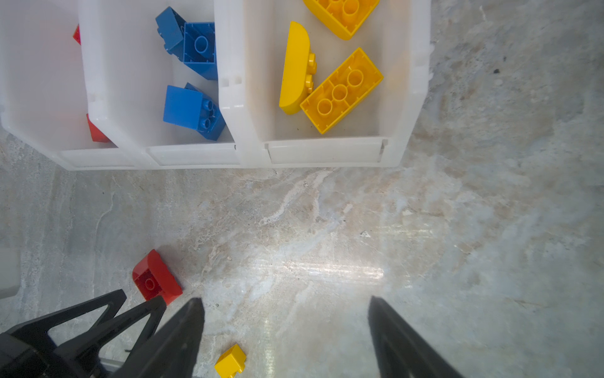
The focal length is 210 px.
Operator: Distance of the spot at (467, 96) from the lens?
Robot: 181 mm
Operator: Which of the spot at (186, 93) and the spot at (54, 197) is the camera farther from?
Robot: the spot at (54, 197)
Operator: What is the depth value of the spot at (86, 212)?
Robot: 293 mm
Operator: Checking: how far is the spot at (516, 333) from my camera right now?
Robot: 190 mm
